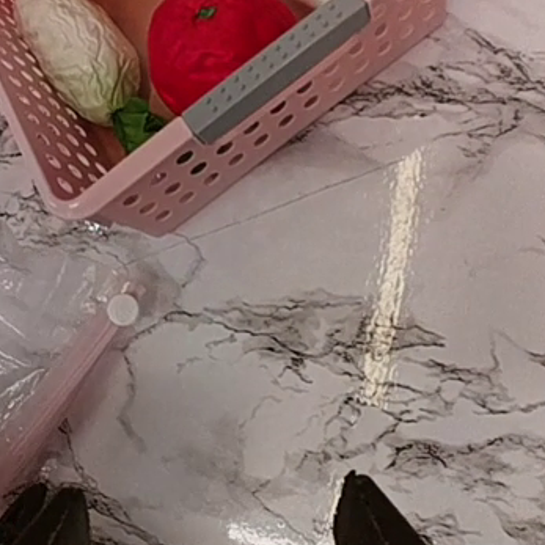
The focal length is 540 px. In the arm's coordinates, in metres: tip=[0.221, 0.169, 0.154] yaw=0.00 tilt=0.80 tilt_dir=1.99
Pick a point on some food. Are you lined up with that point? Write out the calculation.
Food: pixel (219, 21)
Spot straight below the gripper: (333, 430)
Gap right in the picture: about -0.024 m
Gap up in the picture: about 0.169 m
Picture right, in the arm's axes = (cos(yaw), sin(yaw)) = (cos(0.00), sin(0.00)) = (1.000, 0.000)
Picture up, in the arm's axes = (-sin(yaw), cos(yaw)) = (0.000, 1.000)
Move = gap right * picture right + gap up * picture up = -0.024 * (1.000, 0.000) + 0.169 * (0.000, 1.000) = (-0.024, 0.169) m
Target = tip + move = (0.221, 0.169) + (-0.024, 0.169) = (0.197, 0.338) m
Distance to move = sqrt((-0.024)^2 + 0.169^2) = 0.171 m
Lined up (within 0.02 m)? 0.171 >= 0.02, so no
